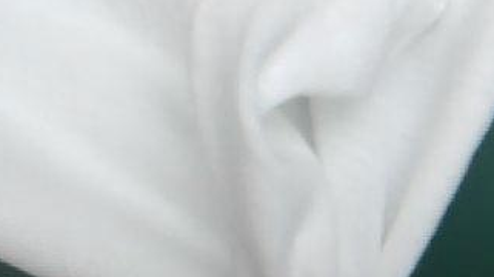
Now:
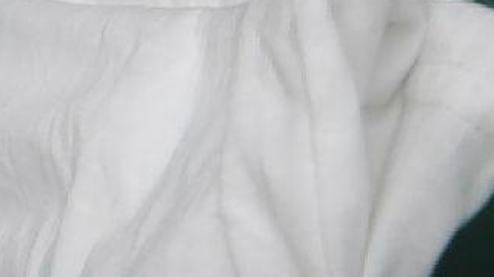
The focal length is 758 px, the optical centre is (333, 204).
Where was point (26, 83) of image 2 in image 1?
out of view
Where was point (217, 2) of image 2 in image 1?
out of view
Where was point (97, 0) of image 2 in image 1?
out of view
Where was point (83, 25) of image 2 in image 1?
out of view
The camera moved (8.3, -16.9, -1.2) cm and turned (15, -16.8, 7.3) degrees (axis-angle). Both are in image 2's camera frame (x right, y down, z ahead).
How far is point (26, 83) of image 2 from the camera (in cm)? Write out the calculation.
In image 1: out of view, so can't triangulate
Estimated depth ~ 23.7 cm
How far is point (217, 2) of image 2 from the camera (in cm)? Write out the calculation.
In image 1: out of view, so can't triangulate
Estimated depth ~ 21.3 cm
